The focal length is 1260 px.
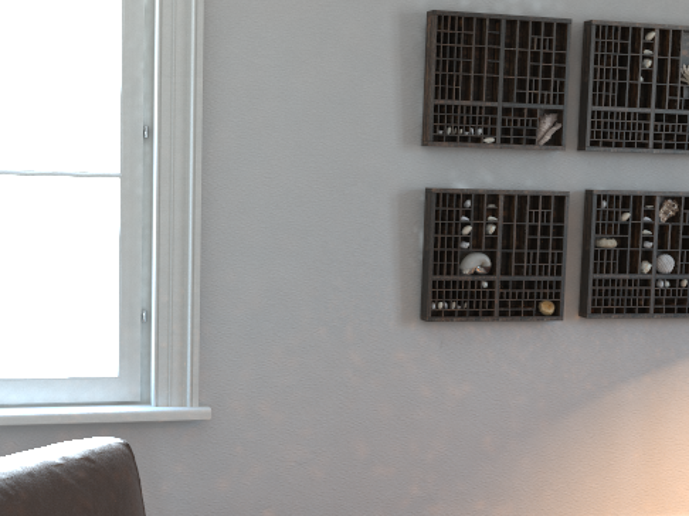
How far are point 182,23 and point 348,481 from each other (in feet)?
4.86

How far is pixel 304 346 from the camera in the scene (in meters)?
3.84

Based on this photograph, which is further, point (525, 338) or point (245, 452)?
point (525, 338)

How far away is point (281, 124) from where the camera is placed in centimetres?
380

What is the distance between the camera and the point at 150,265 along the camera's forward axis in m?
3.75

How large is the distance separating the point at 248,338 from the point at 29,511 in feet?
4.10

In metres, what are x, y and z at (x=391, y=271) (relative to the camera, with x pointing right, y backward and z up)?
(0.15, -3.92, -0.04)

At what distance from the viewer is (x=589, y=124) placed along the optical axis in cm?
403

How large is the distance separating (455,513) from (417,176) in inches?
42.6

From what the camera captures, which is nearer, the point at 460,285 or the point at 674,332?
the point at 460,285

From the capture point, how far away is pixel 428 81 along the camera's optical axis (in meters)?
3.88

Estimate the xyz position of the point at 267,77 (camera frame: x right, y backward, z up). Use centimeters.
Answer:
(-23, -378, 54)

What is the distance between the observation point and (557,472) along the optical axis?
4.11 meters

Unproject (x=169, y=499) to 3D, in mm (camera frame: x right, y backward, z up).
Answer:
(-523, -3735, -722)

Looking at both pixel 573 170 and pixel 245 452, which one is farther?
pixel 573 170

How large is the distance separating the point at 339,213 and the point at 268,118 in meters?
0.36

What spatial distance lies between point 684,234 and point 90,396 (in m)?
2.00

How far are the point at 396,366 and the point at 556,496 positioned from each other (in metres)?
0.71

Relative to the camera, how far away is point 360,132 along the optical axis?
3876 millimetres

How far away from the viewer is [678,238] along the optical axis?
4143 mm

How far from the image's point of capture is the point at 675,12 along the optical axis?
13.7 ft
